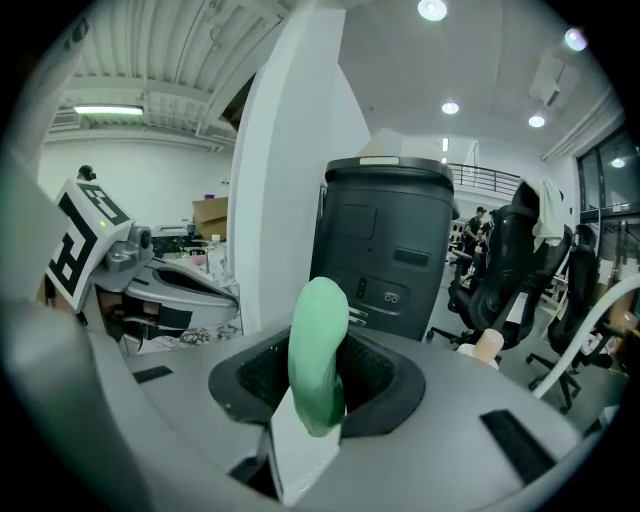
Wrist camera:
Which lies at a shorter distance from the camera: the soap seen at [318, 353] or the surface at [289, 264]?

The soap seen at [318, 353].

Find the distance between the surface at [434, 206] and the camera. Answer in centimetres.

42.0 cm.

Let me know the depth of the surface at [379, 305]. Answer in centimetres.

53.0 cm.

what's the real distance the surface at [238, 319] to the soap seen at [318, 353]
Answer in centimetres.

67.3 cm.

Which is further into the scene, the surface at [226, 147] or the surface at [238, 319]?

The surface at [226, 147].

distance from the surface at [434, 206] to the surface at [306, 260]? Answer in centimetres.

50.1 cm.

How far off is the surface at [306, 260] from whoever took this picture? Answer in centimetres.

59.5 cm.

